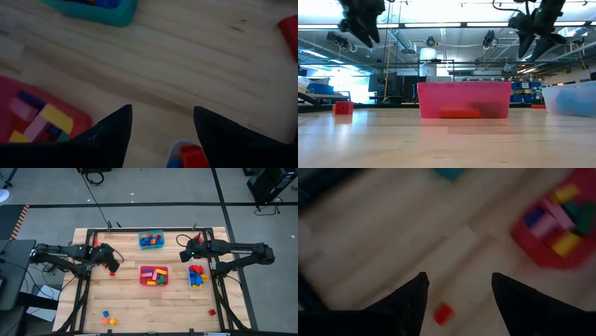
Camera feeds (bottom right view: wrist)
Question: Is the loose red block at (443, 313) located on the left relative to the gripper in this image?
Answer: yes

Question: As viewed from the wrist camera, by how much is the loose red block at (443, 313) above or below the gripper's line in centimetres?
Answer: 13.9 centimetres down

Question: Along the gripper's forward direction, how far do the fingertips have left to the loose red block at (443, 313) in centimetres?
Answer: 12.3 centimetres

